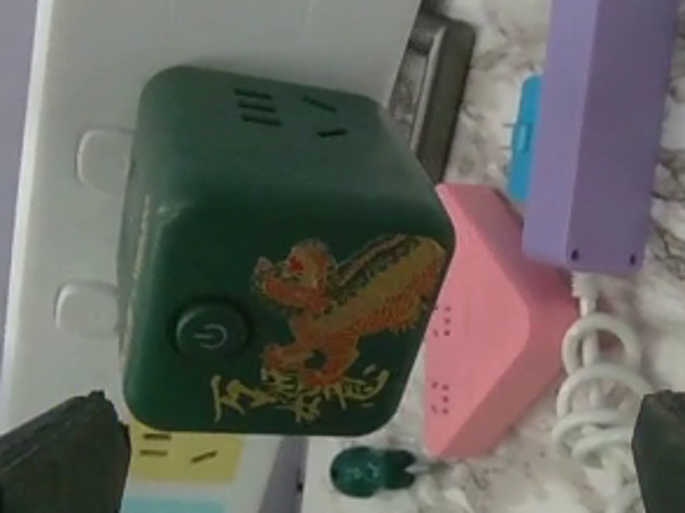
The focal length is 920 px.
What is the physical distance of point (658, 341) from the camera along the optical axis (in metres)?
0.404

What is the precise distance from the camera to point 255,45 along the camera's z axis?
21.2cm

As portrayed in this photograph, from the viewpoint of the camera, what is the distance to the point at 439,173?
21.73 inches

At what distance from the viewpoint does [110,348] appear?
0.781ft

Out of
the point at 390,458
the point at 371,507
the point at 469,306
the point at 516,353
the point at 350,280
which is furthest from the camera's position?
the point at 371,507

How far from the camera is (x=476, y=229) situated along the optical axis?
46.2 cm

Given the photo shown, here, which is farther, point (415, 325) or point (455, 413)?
point (455, 413)

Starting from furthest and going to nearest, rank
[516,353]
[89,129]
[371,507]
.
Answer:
1. [371,507]
2. [516,353]
3. [89,129]

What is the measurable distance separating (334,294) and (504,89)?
0.363m

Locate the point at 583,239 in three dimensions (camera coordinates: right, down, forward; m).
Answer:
(0.106, -0.008, 0.395)

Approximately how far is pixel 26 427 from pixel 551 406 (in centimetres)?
36.9

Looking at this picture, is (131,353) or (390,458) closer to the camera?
(131,353)

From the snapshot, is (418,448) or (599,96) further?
(418,448)

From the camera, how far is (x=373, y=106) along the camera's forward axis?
0.707 ft

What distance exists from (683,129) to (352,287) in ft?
0.910

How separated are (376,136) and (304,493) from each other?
53.7 centimetres

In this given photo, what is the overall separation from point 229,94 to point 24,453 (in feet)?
0.339

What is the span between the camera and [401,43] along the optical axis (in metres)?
0.222

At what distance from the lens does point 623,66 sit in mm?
394

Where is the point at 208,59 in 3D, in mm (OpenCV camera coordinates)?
(-30, -44, 210)

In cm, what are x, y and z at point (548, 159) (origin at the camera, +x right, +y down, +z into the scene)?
(9.2, -4.3, 40.4)

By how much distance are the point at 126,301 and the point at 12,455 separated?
61 millimetres

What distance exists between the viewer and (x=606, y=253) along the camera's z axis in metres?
0.403
